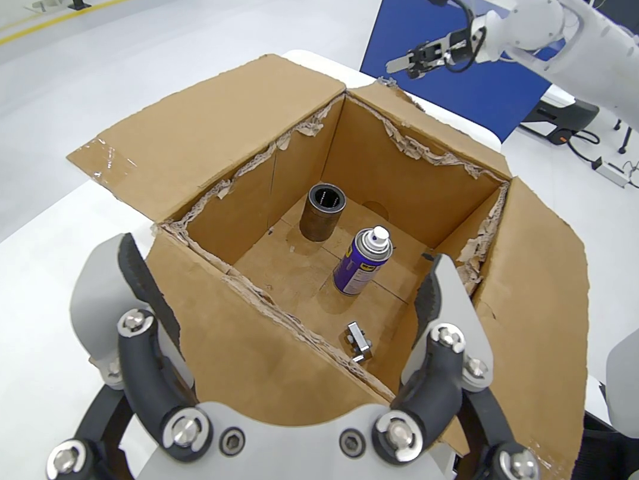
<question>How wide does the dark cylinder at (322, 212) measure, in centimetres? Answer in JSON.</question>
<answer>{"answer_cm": 4.9}</answer>
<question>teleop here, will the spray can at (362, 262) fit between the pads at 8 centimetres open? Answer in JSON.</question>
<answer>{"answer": true}</answer>
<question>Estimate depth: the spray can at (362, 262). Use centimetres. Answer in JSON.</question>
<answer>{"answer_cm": 31.4}</answer>
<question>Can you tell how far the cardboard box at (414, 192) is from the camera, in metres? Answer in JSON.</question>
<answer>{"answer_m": 0.399}</answer>
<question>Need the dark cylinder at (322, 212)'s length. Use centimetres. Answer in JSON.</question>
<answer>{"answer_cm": 8.3}</answer>
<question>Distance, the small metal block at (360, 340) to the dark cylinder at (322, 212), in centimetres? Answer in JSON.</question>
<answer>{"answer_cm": 15.9}</answer>
